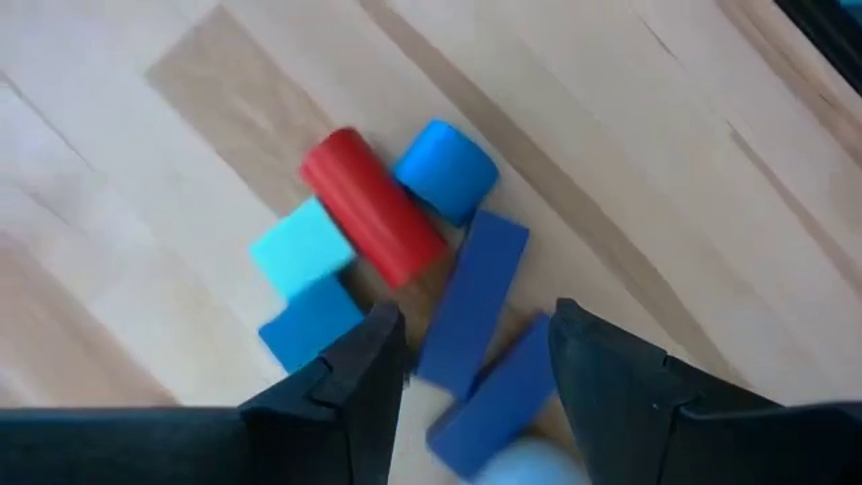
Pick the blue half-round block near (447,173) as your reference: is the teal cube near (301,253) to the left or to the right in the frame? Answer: left
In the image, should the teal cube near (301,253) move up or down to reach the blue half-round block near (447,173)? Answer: up
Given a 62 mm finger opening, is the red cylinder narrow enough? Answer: yes
